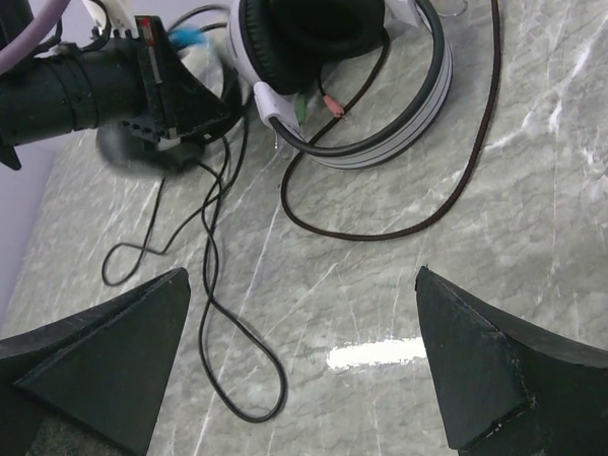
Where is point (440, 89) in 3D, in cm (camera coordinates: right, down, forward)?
(9.5, -9.6, 27.5)

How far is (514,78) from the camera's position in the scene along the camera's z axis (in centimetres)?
26.3

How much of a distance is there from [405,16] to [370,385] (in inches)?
10.79

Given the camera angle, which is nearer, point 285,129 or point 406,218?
point 406,218

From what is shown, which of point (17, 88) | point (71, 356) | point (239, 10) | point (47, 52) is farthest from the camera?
point (239, 10)

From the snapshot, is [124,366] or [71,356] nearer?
[71,356]

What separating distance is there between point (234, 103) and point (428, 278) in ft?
1.17

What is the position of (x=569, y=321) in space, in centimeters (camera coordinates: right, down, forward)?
(13.7, 4.8, 19.9)

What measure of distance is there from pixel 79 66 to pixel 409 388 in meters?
0.32

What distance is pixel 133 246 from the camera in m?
0.53

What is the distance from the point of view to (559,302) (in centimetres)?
20.4

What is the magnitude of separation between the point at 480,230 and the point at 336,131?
16.3cm

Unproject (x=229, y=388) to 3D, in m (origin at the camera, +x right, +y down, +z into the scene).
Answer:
(-0.062, 0.134, 0.333)

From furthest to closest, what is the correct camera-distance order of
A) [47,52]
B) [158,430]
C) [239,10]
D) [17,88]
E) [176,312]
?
1. [158,430]
2. [239,10]
3. [47,52]
4. [17,88]
5. [176,312]

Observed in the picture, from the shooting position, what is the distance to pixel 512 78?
264mm

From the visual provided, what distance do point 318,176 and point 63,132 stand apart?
0.667 feet

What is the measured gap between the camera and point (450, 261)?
250mm

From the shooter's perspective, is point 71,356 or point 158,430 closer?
point 71,356

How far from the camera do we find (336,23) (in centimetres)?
33.5

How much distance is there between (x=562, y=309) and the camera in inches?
7.97

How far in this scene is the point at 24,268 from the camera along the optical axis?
30.81 inches

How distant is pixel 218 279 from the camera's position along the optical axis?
1.283ft

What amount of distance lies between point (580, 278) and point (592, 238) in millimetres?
23
